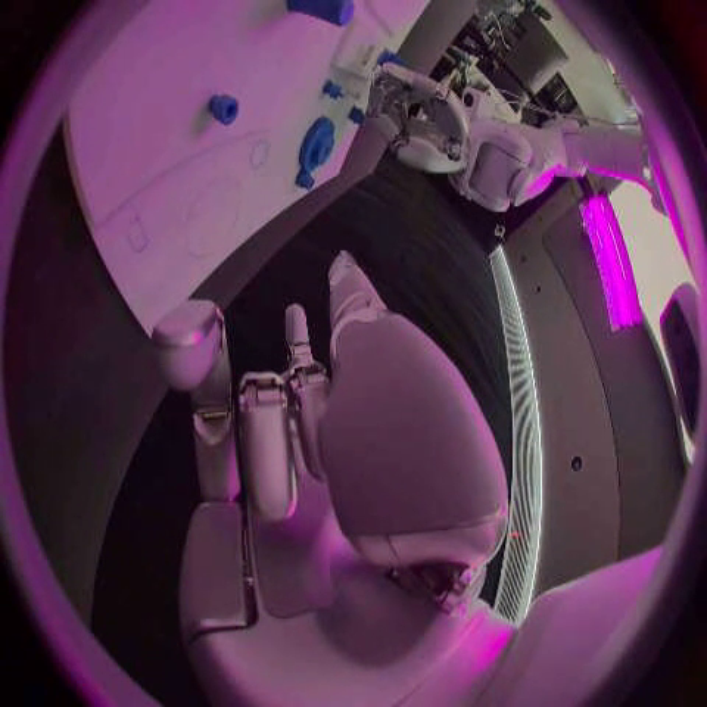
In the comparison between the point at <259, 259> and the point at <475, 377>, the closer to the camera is the point at <259, 259>.
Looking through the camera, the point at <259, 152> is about 5.3 inches away.
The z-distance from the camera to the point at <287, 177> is 7.9 inches.
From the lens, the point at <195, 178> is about 3.6 inches away.
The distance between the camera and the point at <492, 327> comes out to 54.3 inches.
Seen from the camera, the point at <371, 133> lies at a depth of 13.9 inches.
